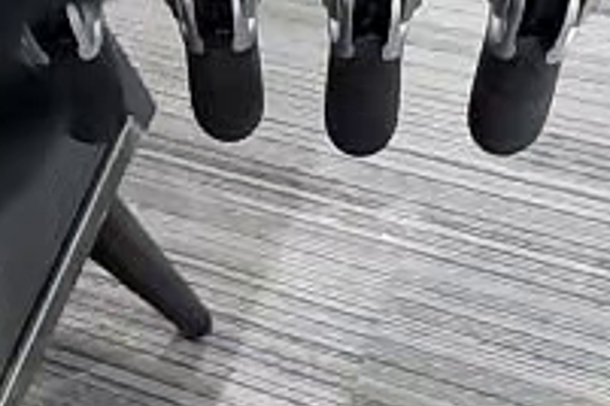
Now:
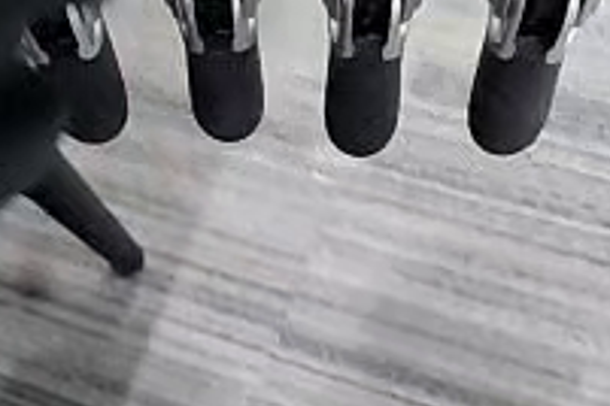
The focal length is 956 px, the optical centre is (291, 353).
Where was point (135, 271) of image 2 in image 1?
[202, 334]
